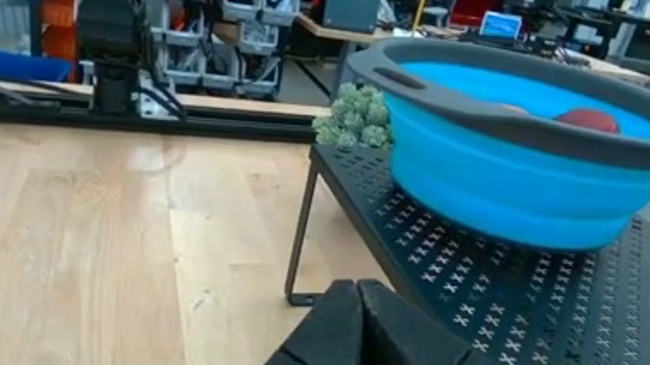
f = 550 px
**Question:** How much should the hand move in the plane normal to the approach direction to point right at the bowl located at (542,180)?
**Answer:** right by 0.103 m and down by 0.024 m

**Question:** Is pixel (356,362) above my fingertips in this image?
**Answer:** no

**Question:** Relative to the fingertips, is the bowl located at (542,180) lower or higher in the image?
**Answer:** higher

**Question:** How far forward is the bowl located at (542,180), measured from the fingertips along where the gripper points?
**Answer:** ~0.151 m

